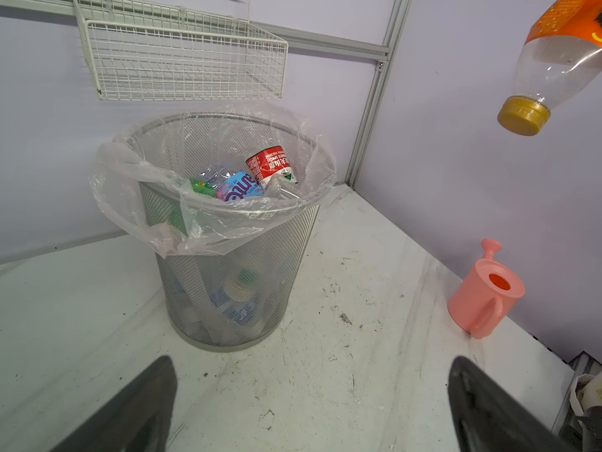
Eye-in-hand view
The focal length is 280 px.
In this image, the depth of the bin near (243,269) is roughly 14 inches.
In this image, the depth of the point at (270,349) is roughly 19 inches.
In this image, the depth of the point at (493,150) is roughly 25 inches.
In this image, the depth of the point at (552,343) is roughly 25 inches.
In this image, the depth of the point at (529,121) is roughly 10 inches.
